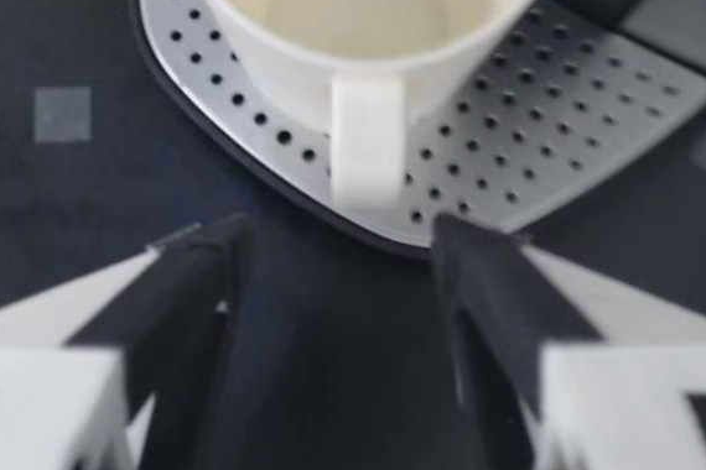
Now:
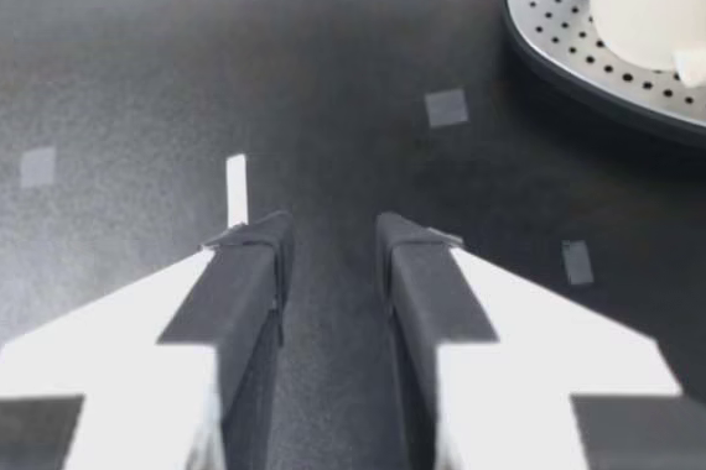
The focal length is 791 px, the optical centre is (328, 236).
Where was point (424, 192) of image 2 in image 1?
[8, 242]
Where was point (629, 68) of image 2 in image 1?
[287, 123]
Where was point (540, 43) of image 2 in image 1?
[173, 60]
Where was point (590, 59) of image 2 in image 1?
[238, 99]
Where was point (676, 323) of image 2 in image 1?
out of view
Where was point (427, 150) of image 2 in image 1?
[25, 178]
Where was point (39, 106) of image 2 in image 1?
out of view
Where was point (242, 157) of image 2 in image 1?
out of view
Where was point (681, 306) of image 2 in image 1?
[316, 448]
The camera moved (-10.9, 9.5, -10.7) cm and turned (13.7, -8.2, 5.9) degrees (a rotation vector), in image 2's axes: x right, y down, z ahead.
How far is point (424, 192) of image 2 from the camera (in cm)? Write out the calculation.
Match in image 1: (8, 242)
Lens distortion: small
With the camera's turn undone = (8, 242) rotated by (-13.7, 8.2, -5.9) degrees = (137, 458)
Parallax in x = 137 - 424 = -287 px
Pixels from centre = 137 - 328 = -191 px
Depth = (focal length * move right - pixels from centre * move ahead) / parallax = (791 * (-10.9) - (-191) * (-10.7)) / (-287) = (-8621.9 - 2043.7) / (-287) = -10665.6 / (-287) = 37.2 cm
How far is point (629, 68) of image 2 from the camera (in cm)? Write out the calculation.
Match in image 1: (287, 123)
Lens distortion: small
With the camera's turn undone = (287, 123) rotated by (-13.7, 8.2, -5.9) degrees = (399, 312)
Parallax in y = 312 - 68 = 244 px
Pixels from centre = 312 - 236 = 76 px
Depth = (focal length * move down - pixels from centre * move ahead) / parallax = (791 * 9.5 - 76 * (-10.7)) / 244 = (7514.5 - (-813.2)) / 244 = 8327.7 / 244 = 34.1 cm
